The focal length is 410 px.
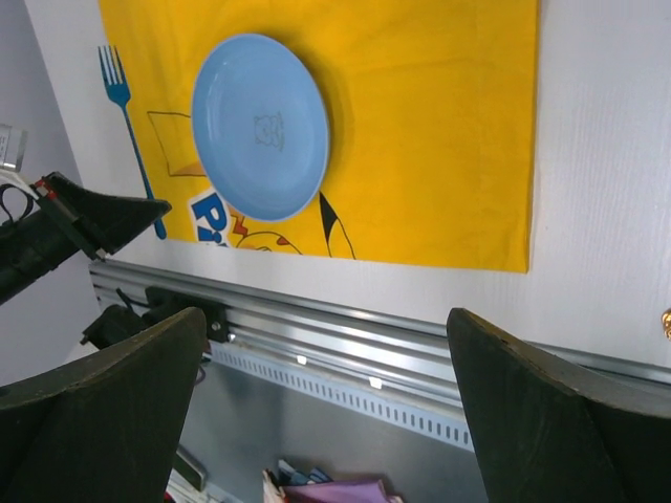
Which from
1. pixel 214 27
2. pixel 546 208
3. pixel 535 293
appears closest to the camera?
pixel 546 208

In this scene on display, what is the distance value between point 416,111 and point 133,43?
41.1 cm

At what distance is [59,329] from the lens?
81.8 centimetres

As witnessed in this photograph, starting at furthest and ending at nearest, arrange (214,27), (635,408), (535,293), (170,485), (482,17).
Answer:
(170,485)
(214,27)
(535,293)
(482,17)
(635,408)

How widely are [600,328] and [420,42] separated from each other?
11.43 inches

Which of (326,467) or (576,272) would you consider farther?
(326,467)

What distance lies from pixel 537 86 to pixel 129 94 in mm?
533

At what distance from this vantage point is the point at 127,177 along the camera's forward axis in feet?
2.158

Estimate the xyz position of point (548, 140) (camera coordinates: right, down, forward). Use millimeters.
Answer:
(170, -91, 324)

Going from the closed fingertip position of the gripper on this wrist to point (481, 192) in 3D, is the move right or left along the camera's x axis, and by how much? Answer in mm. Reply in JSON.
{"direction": "right", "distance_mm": 133}

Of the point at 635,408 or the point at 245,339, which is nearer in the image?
the point at 635,408

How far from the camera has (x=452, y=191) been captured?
378 millimetres

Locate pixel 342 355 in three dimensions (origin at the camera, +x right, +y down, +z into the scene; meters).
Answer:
(0.009, 0.131, 0.534)

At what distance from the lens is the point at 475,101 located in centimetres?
34.0

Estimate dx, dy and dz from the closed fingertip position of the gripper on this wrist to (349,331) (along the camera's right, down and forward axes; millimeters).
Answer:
(21, 75, 363)

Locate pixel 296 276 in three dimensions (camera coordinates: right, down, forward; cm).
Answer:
(-5.0, 2.7, 52.8)

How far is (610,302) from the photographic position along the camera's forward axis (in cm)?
34.0

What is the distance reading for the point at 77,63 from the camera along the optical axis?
2.054ft

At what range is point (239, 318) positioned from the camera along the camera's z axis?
24.54 inches

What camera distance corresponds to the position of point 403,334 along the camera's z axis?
1.545ft

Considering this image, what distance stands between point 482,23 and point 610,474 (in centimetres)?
34.1

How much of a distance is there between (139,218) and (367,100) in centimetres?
28.4

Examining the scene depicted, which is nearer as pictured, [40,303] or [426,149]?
[426,149]

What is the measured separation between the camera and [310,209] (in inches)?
18.72

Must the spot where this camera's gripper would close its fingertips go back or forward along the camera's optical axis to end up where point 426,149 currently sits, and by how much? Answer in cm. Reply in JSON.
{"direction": "forward", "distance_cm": 22.8}

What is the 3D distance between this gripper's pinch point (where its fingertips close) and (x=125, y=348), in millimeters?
68

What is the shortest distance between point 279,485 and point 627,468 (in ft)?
2.445
